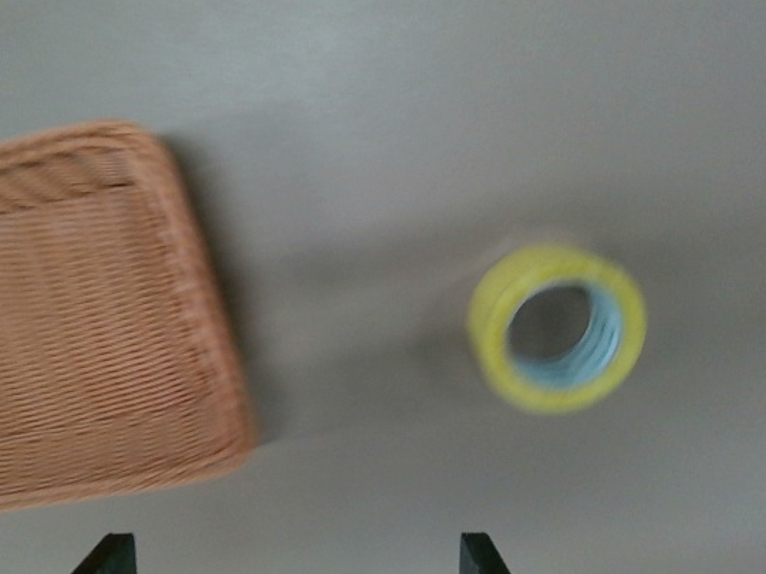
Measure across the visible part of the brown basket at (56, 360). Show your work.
Actual size ≈ 23.2 cm
Edge pixels: (11, 142), (67, 500)
Size in pixels = √((67 − 11)² + (500 − 142)²) = 362 px
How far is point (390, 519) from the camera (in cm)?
44.7
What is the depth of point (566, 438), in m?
0.421
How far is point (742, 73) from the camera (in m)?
0.341
